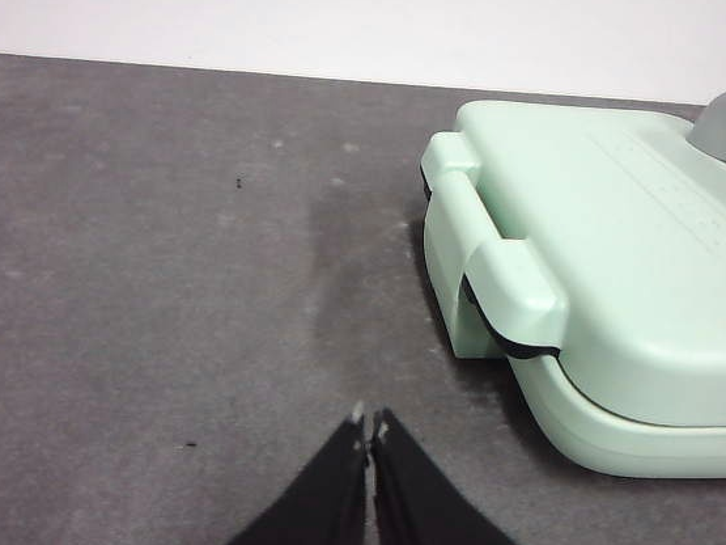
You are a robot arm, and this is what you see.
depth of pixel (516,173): 0.305 m.
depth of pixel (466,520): 0.078 m.
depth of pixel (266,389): 0.281 m.
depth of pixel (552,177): 0.302 m.
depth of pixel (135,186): 0.431 m.
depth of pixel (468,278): 0.268 m.
